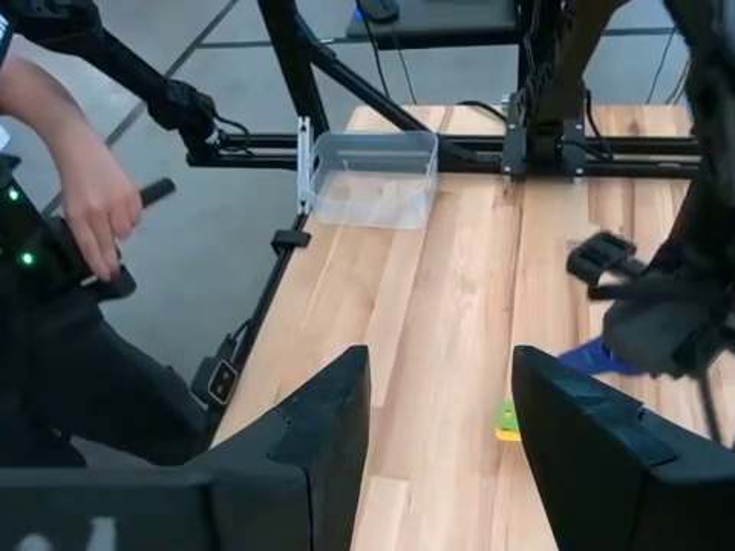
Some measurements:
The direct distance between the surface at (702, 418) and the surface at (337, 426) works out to 0.578 metres.
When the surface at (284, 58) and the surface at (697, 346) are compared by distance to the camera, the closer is the surface at (697, 346).
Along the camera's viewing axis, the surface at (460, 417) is 0.557 metres out.
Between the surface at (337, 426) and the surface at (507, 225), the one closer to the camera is the surface at (337, 426).
